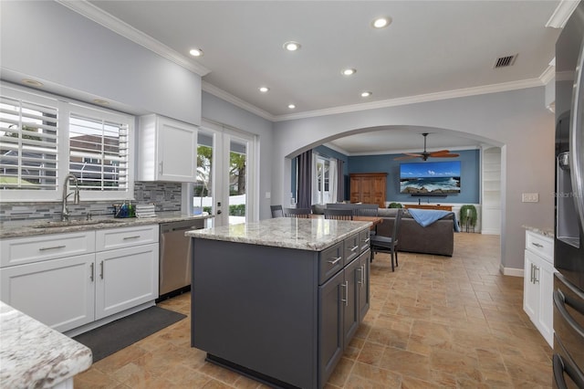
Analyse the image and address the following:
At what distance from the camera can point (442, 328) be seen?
2518 millimetres

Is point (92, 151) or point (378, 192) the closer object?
point (92, 151)

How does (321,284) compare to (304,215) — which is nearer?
(321,284)

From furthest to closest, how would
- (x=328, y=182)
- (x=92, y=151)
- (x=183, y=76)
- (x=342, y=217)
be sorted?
1. (x=328, y=182)
2. (x=342, y=217)
3. (x=183, y=76)
4. (x=92, y=151)

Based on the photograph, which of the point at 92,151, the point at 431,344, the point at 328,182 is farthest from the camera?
the point at 328,182

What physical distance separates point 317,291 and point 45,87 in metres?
2.77

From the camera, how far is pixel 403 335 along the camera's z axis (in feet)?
7.83

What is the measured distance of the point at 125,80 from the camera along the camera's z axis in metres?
2.79

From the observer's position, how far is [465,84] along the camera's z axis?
13.3 feet

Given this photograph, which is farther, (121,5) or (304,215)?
(304,215)

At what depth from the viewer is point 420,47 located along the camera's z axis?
309 centimetres

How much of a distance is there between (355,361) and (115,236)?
7.36ft

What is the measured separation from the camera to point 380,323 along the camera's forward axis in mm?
2600

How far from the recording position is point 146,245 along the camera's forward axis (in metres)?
2.78

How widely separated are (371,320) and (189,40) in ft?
11.1

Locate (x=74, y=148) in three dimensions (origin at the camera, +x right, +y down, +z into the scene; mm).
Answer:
(-2076, -440, 2688)

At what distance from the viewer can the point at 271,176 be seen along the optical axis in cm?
574

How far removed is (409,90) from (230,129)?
2916mm

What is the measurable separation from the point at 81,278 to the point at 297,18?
291 centimetres

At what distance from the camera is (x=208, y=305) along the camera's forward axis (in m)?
1.91

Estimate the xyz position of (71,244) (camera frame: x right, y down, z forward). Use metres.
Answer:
(-1.73, 0.39, 2.21)

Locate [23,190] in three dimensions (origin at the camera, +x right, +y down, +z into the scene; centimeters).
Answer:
(-223, -3, 234)

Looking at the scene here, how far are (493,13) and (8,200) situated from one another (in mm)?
4389
